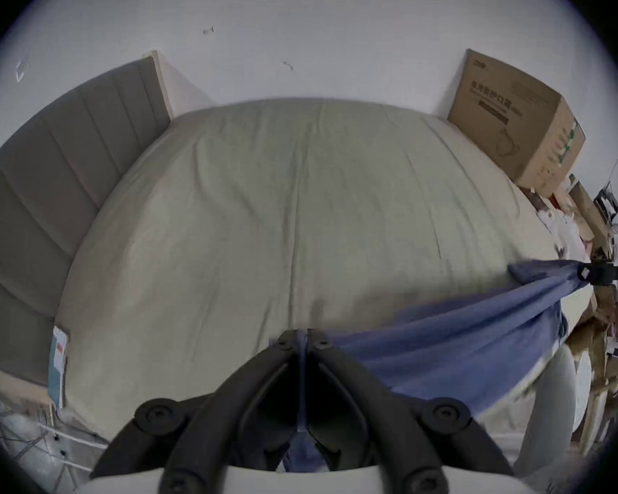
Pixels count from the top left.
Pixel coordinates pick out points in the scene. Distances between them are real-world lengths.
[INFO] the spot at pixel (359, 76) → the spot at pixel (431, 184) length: 73 centimetres
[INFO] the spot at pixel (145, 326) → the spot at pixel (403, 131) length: 86 centimetres
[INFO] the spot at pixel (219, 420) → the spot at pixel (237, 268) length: 24 centimetres
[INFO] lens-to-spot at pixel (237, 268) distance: 27 centimetres
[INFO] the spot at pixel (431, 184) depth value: 42 centimetres
